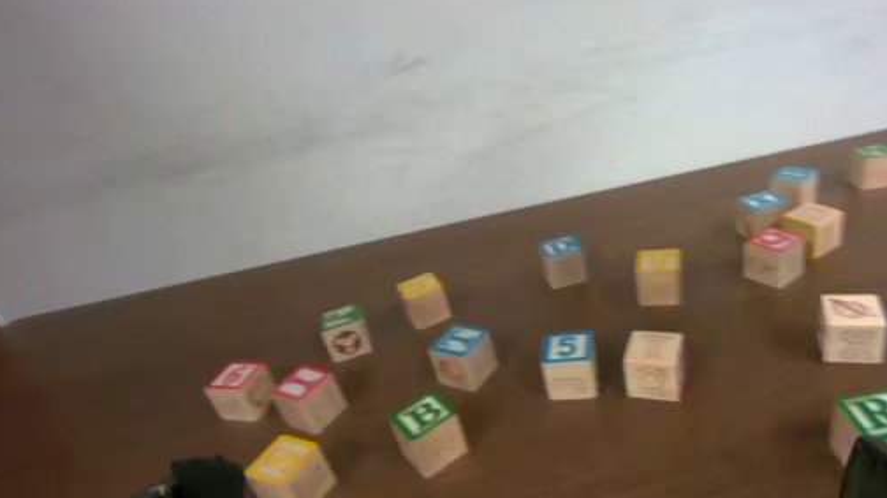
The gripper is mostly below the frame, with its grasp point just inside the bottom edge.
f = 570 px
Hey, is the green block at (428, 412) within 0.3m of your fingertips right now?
Yes.
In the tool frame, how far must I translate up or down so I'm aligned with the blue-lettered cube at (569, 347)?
0.119m down.
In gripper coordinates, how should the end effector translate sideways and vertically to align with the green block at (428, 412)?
0.055m left and 0.138m down.
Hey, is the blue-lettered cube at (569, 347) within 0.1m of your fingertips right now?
No.
